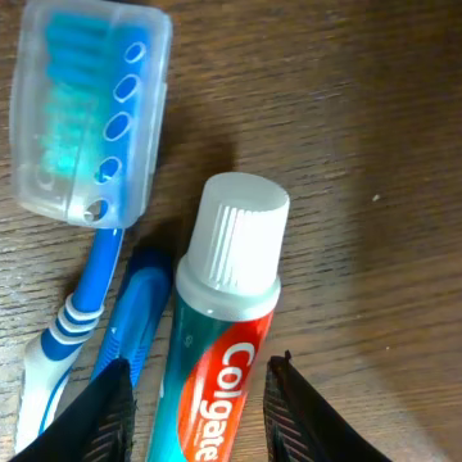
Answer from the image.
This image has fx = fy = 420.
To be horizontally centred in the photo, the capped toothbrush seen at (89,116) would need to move right.
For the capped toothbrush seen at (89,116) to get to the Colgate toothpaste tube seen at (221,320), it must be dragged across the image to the right.
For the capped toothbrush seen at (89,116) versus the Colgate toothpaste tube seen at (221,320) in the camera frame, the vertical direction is up.
